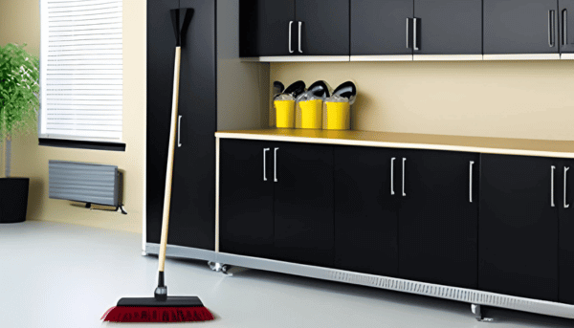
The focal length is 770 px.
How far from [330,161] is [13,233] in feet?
10.0

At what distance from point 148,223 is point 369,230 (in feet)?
5.52

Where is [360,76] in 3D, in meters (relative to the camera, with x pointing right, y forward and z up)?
(0.48, 5.00, 0.57)

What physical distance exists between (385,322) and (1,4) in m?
4.91

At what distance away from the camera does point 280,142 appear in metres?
4.56

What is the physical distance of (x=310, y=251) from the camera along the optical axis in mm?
4492

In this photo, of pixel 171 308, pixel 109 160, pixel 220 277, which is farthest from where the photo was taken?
pixel 109 160

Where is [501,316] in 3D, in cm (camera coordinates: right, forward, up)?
(111, 398, -79)

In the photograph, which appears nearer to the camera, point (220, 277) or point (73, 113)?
point (220, 277)

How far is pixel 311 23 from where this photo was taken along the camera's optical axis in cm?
478

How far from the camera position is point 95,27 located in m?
6.29

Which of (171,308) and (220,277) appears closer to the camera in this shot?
(171,308)

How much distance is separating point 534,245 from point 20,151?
16.0ft

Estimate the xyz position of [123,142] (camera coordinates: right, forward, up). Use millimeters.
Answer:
(-1322, 6211, 178)

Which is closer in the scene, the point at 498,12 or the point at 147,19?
the point at 498,12

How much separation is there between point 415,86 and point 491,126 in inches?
21.5

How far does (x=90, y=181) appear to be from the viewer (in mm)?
6277

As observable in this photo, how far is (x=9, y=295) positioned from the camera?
4.24m

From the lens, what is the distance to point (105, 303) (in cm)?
410

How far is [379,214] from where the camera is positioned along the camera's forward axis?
4207 millimetres

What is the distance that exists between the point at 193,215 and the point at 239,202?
1.26 ft

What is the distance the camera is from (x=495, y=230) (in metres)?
3.84

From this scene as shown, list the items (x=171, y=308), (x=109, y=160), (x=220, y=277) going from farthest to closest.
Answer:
(x=109, y=160) > (x=220, y=277) > (x=171, y=308)
